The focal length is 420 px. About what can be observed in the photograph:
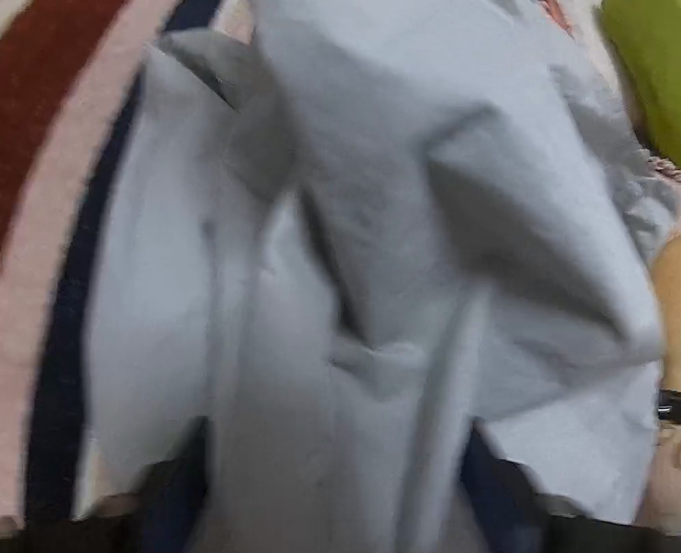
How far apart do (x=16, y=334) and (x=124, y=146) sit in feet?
0.376

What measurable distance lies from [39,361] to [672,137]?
77.4 cm

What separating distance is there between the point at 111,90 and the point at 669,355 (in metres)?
0.555

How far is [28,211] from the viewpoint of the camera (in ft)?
0.549

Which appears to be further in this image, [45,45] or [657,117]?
[657,117]

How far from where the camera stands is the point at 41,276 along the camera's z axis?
165mm

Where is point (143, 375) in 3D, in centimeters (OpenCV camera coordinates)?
(-6.7, 3.3, 12.8)

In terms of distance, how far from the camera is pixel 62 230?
0.575ft

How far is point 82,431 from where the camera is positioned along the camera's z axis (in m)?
0.159

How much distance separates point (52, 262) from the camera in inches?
6.67

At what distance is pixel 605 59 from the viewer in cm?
50.6

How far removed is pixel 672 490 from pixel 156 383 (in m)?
0.560

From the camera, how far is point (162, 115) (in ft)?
0.562

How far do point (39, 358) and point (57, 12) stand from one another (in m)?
0.226

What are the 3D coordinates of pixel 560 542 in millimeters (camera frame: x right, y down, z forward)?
(41, 48, 58)

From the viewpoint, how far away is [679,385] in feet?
1.125

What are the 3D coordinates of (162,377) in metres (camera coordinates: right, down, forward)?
(-0.060, 0.033, 0.128)

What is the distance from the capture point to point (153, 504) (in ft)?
0.231

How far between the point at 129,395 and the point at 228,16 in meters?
0.266

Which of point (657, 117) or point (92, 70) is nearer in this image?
point (92, 70)

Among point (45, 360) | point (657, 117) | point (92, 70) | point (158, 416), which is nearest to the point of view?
point (158, 416)

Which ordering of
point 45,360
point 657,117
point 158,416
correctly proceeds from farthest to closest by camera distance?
point 657,117
point 45,360
point 158,416

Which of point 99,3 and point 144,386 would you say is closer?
point 144,386
